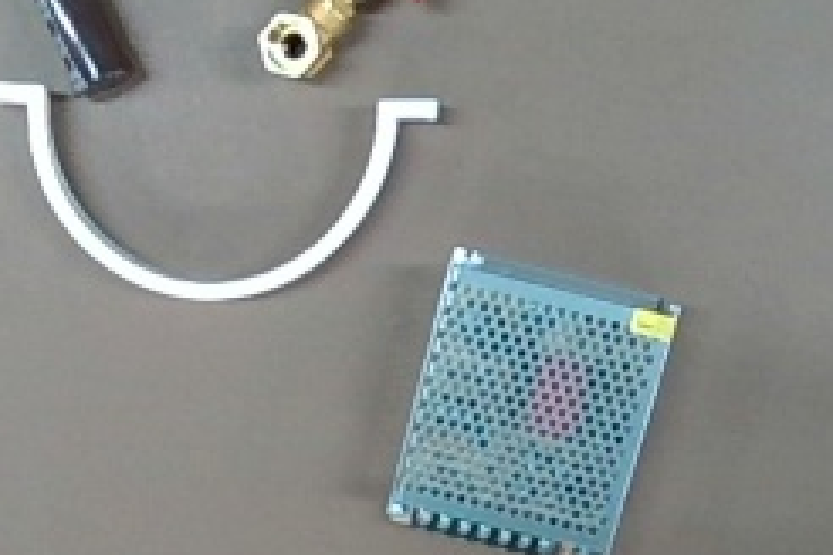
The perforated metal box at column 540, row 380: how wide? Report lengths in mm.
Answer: about 100 millimetres
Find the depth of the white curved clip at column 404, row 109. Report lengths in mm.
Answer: about 572 millimetres
